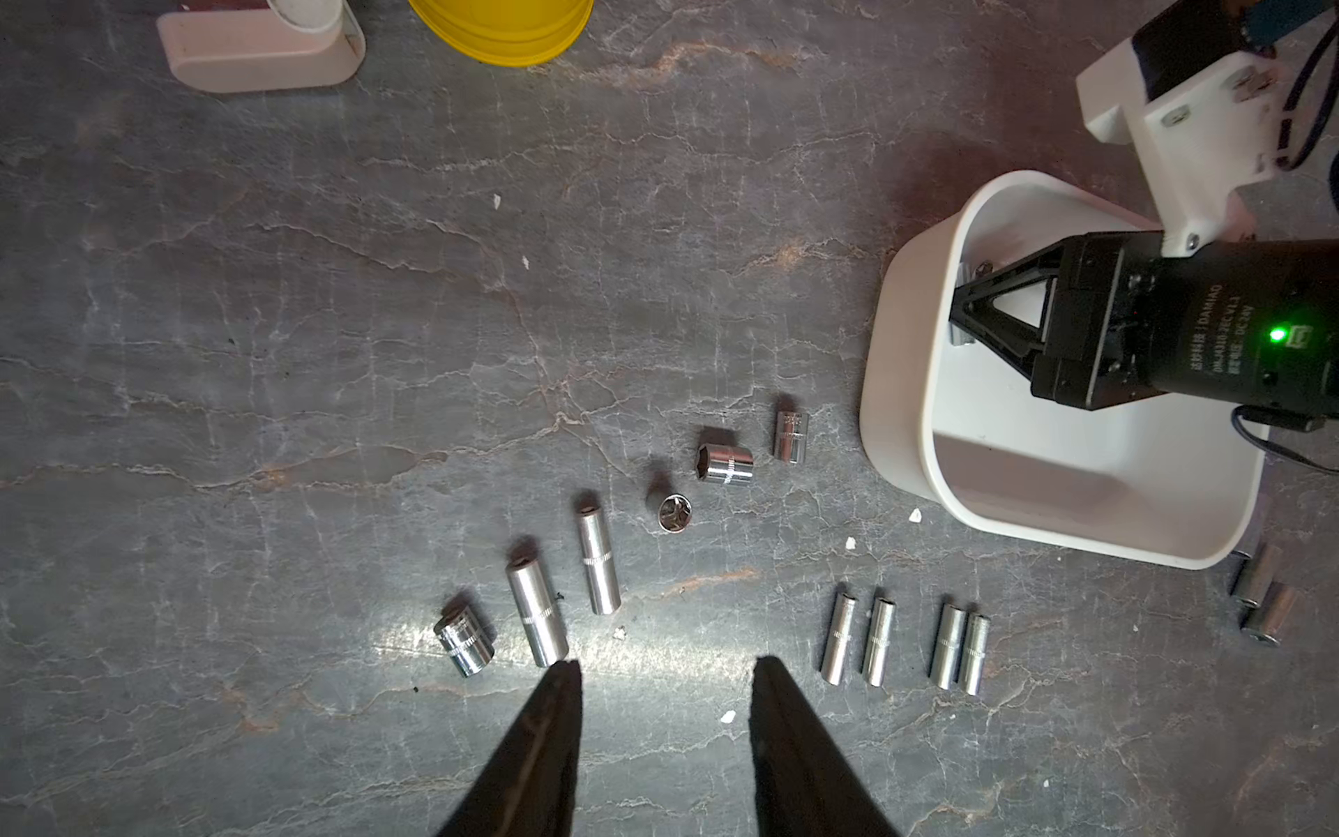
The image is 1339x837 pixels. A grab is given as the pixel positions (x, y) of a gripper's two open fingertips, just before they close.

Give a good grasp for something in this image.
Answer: [[428, 661], [504, 608]]

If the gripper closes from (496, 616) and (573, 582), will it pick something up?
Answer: Yes

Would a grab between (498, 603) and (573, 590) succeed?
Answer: Yes

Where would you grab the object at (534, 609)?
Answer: [[499, 621], [575, 589]]

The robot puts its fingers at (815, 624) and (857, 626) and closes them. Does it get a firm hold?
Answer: Yes

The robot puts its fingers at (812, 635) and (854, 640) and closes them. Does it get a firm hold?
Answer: Yes

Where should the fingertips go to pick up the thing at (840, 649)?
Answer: [[810, 633], [856, 640]]

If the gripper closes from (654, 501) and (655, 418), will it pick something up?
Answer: No

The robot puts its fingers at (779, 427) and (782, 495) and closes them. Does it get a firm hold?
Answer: No

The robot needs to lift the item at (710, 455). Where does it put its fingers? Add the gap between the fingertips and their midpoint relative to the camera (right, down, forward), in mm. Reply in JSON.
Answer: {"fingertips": [[717, 502], [723, 423]], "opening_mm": 40, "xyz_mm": [30, 24, 254]}

